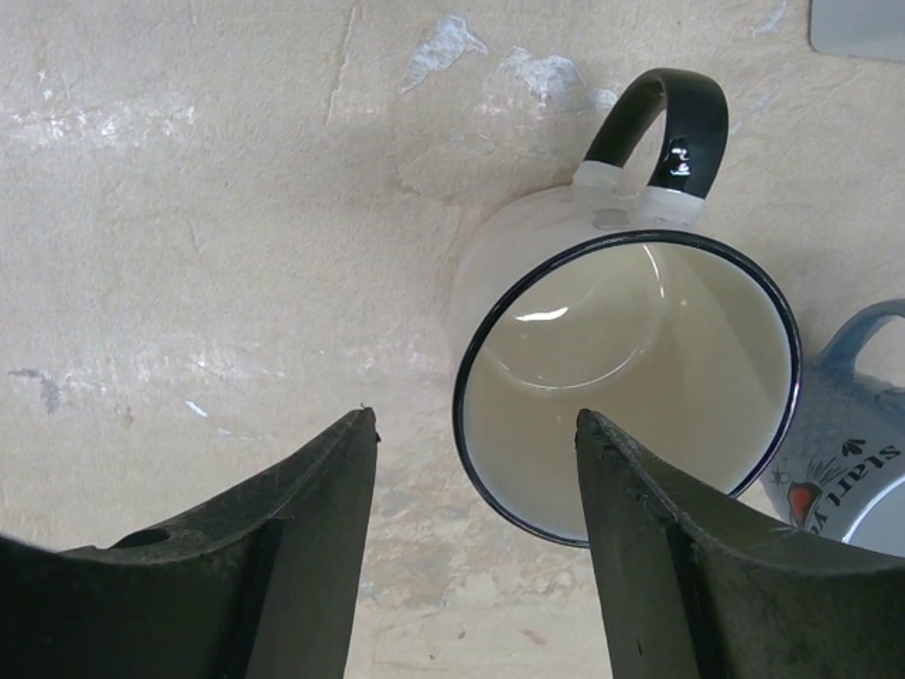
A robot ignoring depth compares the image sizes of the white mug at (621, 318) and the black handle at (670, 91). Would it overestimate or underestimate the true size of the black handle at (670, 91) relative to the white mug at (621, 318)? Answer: Overestimate
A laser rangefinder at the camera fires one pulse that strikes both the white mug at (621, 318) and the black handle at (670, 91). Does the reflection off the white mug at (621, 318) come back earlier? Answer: No
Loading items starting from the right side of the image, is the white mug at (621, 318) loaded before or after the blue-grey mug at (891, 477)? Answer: After
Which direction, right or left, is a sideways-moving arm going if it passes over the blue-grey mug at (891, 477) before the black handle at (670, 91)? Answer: Left
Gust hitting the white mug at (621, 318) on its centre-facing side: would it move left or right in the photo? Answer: Right
